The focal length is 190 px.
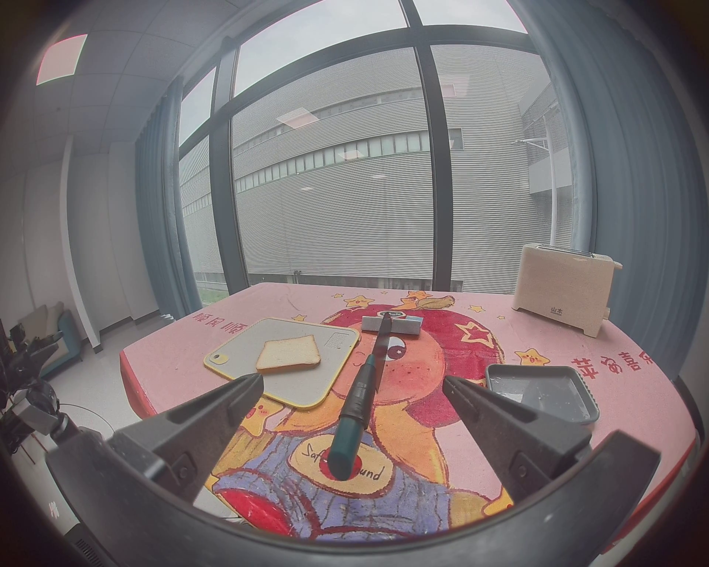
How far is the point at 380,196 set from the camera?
904mm

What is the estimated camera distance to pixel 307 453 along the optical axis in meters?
0.153

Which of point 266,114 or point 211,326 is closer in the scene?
point 211,326

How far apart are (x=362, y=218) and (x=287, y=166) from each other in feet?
1.917

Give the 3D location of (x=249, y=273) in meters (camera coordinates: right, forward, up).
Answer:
(-0.843, 1.443, 0.076)

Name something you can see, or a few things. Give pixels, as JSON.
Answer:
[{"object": "dark grey tray", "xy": [543, 391]}]

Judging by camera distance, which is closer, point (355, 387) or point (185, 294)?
point (355, 387)

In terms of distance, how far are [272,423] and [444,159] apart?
899mm

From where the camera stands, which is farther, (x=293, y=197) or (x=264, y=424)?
(x=293, y=197)

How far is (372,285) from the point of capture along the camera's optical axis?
1.069 meters

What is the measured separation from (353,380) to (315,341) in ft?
0.393

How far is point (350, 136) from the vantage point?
2.788ft

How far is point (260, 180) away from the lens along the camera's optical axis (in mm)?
1128

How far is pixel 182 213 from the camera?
1377 millimetres

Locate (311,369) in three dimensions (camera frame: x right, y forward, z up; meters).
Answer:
(-0.063, 0.274, -0.132)

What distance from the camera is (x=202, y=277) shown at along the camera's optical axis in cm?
171.4

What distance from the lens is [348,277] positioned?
3.649 ft

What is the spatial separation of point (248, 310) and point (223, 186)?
3.931 ft
